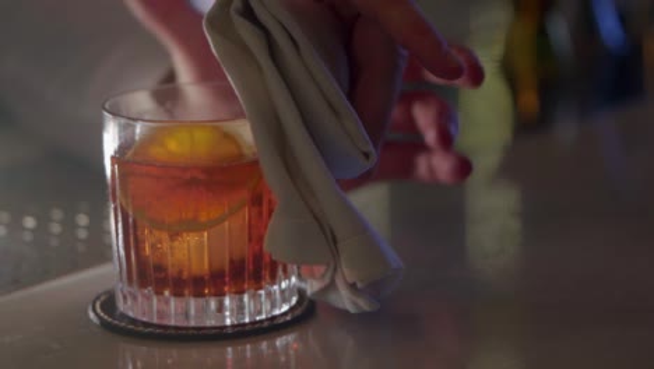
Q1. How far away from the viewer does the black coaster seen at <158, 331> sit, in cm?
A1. 78.1 cm.

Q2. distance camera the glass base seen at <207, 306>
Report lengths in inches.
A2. 31.1 in.

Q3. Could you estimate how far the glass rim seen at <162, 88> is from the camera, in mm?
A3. 834 mm.

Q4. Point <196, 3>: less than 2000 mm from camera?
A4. Yes.

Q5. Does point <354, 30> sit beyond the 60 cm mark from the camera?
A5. Yes.

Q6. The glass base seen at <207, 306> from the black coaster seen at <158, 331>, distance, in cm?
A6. 2.5 cm.

